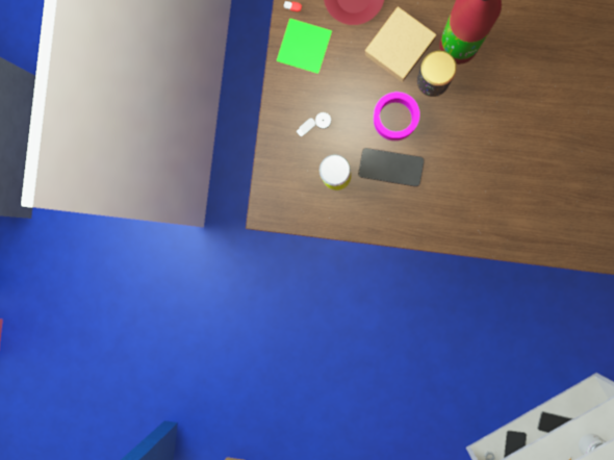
I want to know how far the box at <400, 44> is from the point at <17, 99>.
(A) 9.7 ft (B) 1.2 ft (C) 2.4 ft (D) 4.8 ft
D
Please tell me the depth of the point at <427, 119> as seen from the camera.
(A) 4.7 ft (B) 9.5 ft
A
Compute the depth of the can at <436, 73> in camera coordinates.
(A) 1.3 ft (B) 2.4 ft (C) 4.4 ft
C
Can you tell how far the phone at <390, 167> is from the camera?
(A) 2.2 ft (B) 10.1 ft (C) 4.7 ft (D) 21.6 ft
C
How far away from the viewer does the box at <400, 44> sit?
(A) 18.5 ft (B) 9.3 ft (C) 2.3 ft (D) 4.6 ft
D
is the point at <17, 99> further away than 20 ft from cam
(A) No (B) Yes
A
